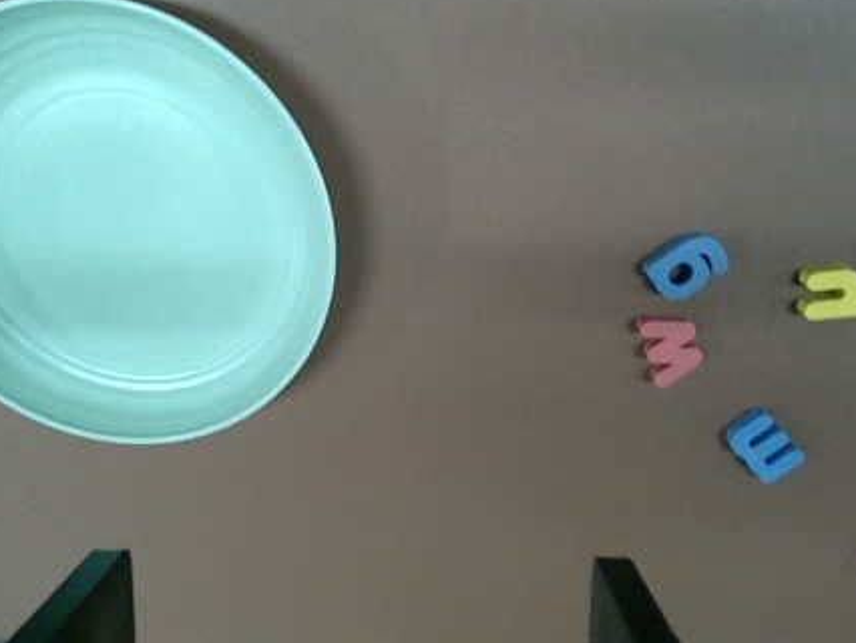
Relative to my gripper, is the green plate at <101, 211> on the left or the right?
left
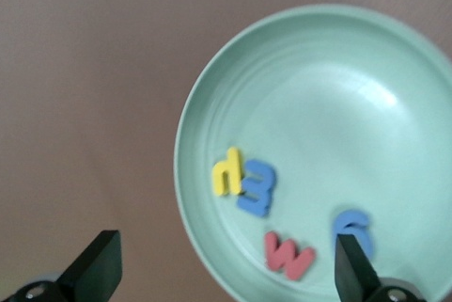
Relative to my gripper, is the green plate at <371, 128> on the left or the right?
right
